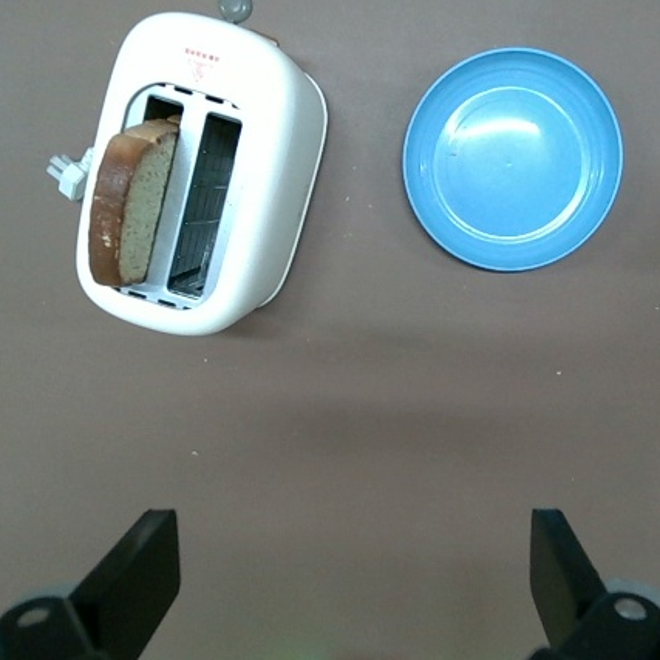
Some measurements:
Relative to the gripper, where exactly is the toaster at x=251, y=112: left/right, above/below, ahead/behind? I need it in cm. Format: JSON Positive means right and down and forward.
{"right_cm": -8.7, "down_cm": -16.5, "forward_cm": 25.5}

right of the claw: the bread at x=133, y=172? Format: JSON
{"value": false}

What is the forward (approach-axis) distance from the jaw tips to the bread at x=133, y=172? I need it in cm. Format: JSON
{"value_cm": 20.0}

